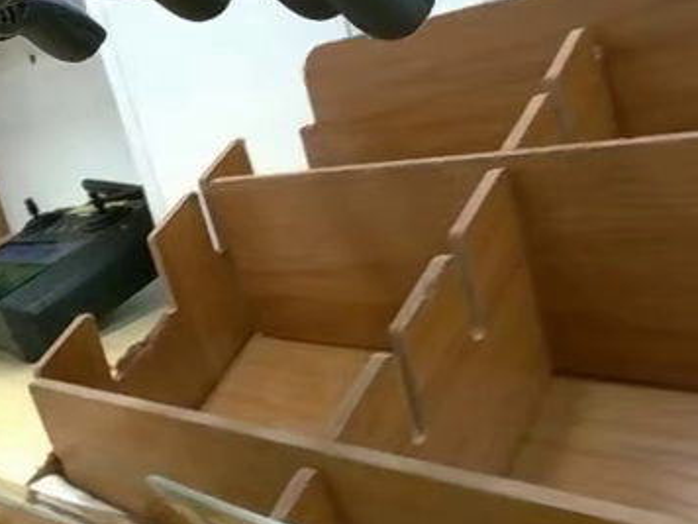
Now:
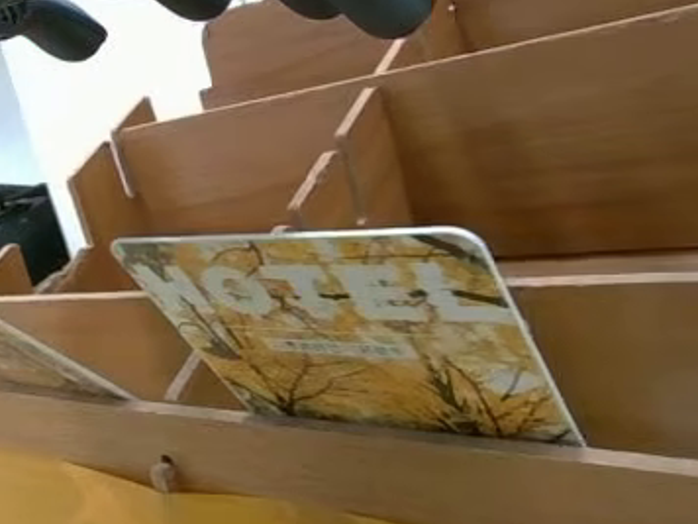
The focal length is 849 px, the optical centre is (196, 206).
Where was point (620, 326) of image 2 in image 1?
out of view
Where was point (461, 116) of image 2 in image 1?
[608, 214]
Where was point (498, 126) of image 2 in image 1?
[656, 230]
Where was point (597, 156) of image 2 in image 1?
out of view
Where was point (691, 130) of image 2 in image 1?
out of view
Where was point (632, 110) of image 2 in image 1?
out of view
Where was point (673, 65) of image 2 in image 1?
out of view
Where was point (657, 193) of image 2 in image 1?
out of view
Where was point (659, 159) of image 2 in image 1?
out of view
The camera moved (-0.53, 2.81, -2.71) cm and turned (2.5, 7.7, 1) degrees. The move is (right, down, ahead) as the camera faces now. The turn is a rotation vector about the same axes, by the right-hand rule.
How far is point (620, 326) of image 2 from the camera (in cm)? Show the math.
In image 1: out of view, so can't triangulate
Depth by eye ≈ 11.7 cm
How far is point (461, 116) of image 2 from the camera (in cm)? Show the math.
In image 1: (608, 214)
Lens distortion: small
With the camera's turn undone = (608, 214) rotated by (-2.5, -7.7, -1) degrees = (476, 244)
Shift in y = 244 - 116 = 128 px
Pixels from centre = 244 - 206 = 38 px
Depth = (focal length × move down - pixels from centre × move ahead) / shift = (849 × 2.81 - 38 × (-2.71)) / 128 = (2385.69 - (-102.98)) / 128 = 2488.67 / 128 = 19.4 cm
